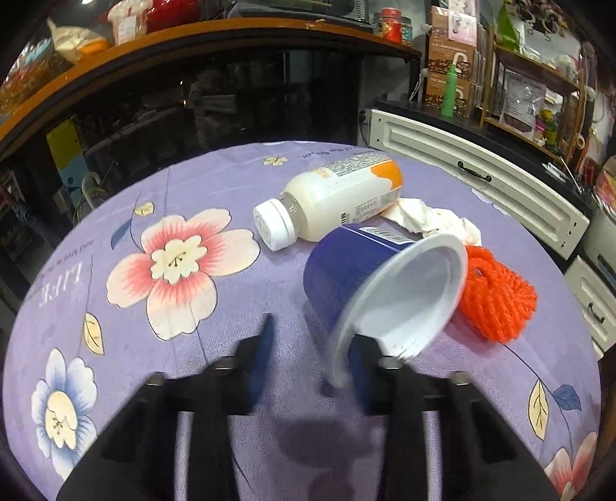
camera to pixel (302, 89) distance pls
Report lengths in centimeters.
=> 116.1 centimeters from the camera.
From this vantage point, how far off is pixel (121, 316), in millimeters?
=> The camera is 154 millimeters from pixel (121, 316).
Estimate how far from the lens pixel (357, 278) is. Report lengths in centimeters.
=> I'd say 9.0 centimeters.
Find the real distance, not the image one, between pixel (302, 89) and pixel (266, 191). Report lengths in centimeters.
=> It comes to 128.9 centimeters.
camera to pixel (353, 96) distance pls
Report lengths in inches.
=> That's 41.9 inches.
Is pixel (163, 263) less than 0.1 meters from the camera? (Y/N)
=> N.
